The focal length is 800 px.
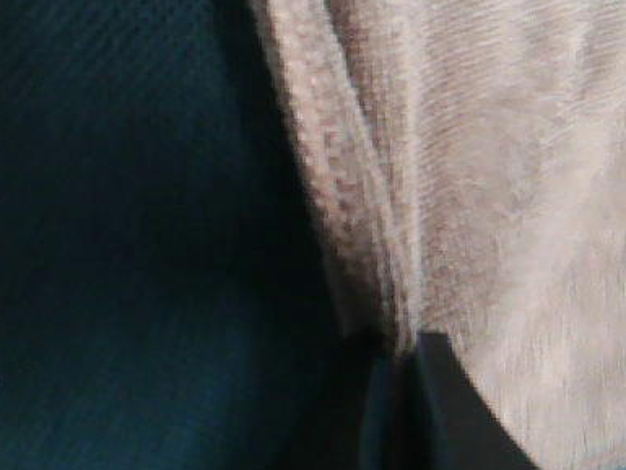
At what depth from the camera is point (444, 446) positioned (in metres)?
0.086

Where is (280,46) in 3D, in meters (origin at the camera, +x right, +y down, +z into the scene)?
(-0.005, -0.028, 0.117)

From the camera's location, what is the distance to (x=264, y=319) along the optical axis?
0.135 metres

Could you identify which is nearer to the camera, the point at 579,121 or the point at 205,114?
the point at 205,114

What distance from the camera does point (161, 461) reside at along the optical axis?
13.3 cm

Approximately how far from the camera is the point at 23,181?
11.1 centimetres

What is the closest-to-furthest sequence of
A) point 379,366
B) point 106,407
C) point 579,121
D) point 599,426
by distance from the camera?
point 379,366, point 106,407, point 579,121, point 599,426

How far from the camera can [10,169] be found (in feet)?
0.360

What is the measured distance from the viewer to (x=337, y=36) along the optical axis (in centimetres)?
12.0

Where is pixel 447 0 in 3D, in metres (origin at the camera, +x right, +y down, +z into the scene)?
(0.023, -0.040, 0.135)

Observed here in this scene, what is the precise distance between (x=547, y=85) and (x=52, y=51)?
3.57 inches

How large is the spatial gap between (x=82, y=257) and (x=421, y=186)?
5.7 centimetres

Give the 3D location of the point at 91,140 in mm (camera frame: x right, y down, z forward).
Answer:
(-30, -13, 114)

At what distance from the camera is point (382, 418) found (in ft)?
0.317

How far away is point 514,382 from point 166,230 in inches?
3.33

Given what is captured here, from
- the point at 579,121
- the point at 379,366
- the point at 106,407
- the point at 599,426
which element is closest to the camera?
the point at 379,366

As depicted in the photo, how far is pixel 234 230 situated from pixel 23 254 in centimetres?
3.0

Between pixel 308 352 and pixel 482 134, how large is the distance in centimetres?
5.0

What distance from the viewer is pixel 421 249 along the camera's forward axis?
14.2 cm

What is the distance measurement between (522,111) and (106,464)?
0.094 metres

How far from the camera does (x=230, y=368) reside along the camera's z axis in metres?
0.134

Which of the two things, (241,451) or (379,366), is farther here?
(241,451)

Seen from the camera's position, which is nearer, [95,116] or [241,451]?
[95,116]
